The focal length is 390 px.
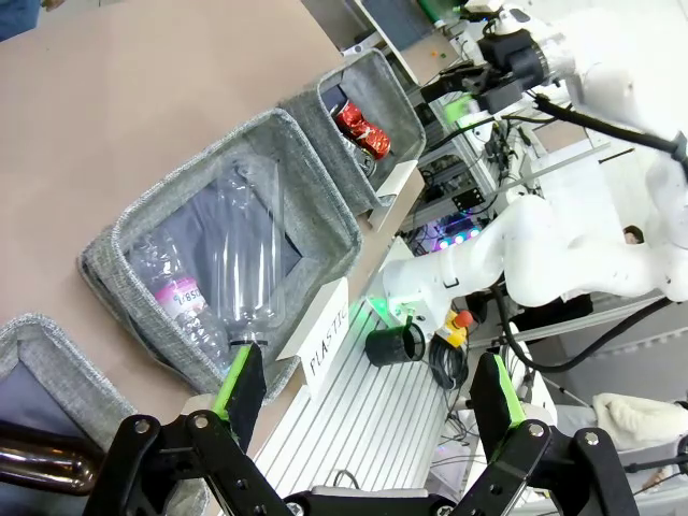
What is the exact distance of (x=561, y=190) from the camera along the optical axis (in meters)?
1.702

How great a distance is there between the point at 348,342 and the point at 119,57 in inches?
25.46

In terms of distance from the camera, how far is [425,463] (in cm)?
84.9

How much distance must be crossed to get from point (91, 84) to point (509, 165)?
1.995 metres

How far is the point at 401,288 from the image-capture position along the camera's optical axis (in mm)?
853

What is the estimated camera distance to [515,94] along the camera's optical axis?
436 millimetres

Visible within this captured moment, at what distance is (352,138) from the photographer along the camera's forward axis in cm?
67.3

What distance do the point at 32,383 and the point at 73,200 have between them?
0.635 ft

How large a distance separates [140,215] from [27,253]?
5.06 inches

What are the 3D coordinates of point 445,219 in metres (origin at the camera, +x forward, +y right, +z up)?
(2.098, 0.561, 0.242)

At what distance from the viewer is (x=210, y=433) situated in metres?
0.093

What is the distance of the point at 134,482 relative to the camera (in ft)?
0.243

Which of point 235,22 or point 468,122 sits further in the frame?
point 468,122

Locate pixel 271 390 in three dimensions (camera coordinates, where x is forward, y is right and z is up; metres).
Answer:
(0.360, -0.070, -0.123)

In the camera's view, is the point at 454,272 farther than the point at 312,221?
Yes

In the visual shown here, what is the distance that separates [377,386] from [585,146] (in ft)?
5.265

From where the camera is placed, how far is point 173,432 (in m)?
0.097

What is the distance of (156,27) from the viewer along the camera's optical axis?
1.515 feet

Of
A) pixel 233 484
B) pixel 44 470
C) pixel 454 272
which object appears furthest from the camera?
pixel 454 272

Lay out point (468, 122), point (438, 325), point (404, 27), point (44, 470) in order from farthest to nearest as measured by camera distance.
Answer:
point (468, 122)
point (404, 27)
point (438, 325)
point (44, 470)

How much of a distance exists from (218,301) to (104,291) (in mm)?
139

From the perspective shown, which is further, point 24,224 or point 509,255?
point 509,255

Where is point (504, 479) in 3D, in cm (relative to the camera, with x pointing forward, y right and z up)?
(7.6, 3.8, -5.1)
